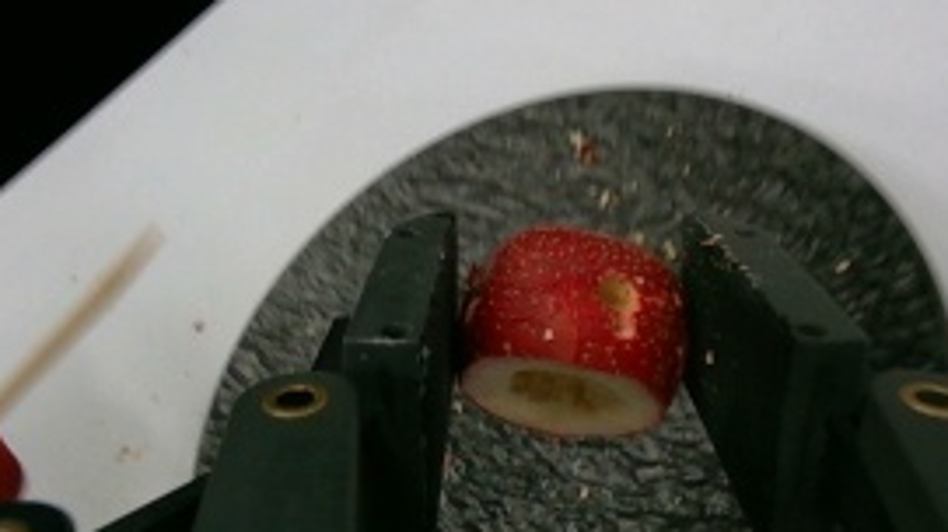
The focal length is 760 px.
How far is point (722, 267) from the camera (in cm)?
8.8
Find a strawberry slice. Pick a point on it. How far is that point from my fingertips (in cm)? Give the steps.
Where the fingertips would meet: at (569, 254), depth ≈ 11.2 cm
Strawberry slice: at (575, 306), depth ≈ 8.6 cm
Forward = object depth - fingertip depth = 8.6 - 11.2 = -2.6 cm
Right of the fingertips ≈ -0.1 cm
Down from the fingertips ≈ 0.4 cm
Straight-line distance = sqrt(forward^2 + right^2 + down^2) = sqrt((-2.6)^2 + (-0.1)^2 + 0.4^2) = 2.6 cm
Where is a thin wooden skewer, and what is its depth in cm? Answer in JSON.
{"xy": [138, 253], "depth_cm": 36.1}
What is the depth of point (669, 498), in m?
0.177
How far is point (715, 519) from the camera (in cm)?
16.9
